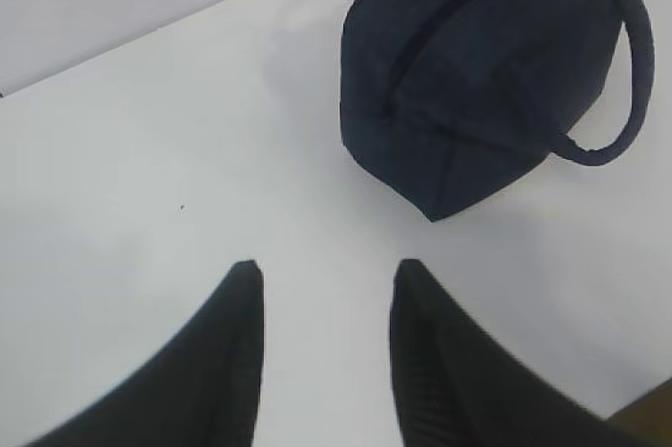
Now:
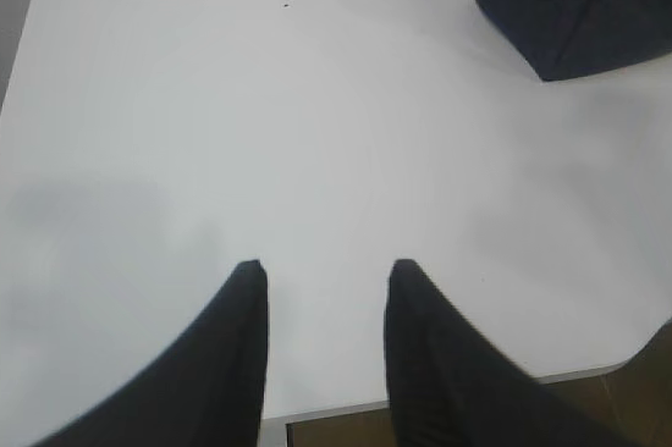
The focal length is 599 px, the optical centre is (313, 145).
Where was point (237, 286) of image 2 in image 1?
on the gripper
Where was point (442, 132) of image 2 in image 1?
[364, 307]
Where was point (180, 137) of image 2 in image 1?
hidden
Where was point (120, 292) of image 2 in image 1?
out of view
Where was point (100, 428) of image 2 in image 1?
on the gripper
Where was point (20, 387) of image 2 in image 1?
out of view
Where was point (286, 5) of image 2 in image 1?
[176, 203]
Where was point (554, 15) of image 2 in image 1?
[424, 175]
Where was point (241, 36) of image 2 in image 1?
[143, 255]
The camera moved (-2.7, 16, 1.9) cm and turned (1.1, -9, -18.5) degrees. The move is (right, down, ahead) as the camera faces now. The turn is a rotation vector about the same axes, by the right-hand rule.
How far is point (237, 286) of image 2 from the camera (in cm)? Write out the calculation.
Same point in image 1: it moves with the camera, so can't triangulate
Depth by eye ~ 10.3 cm
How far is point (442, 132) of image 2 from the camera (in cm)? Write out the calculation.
Same point in image 1: (364, 307)
Lens distortion: small
Without the rotation = (364, 307) rotated by (-1.1, 9, 18.5) degrees = (402, 346)
Disparity in y = 346 - 132 = 214 px
Pixels from centre = 346 - 145 = 201 px
Depth = (focal length * move down - pixels from centre * move ahead) / disparity = (599 * 16 - 201 * 1.9) / 214 = (9584 - 381.9) / 214 = 9202.1 / 214 = 43.0 cm
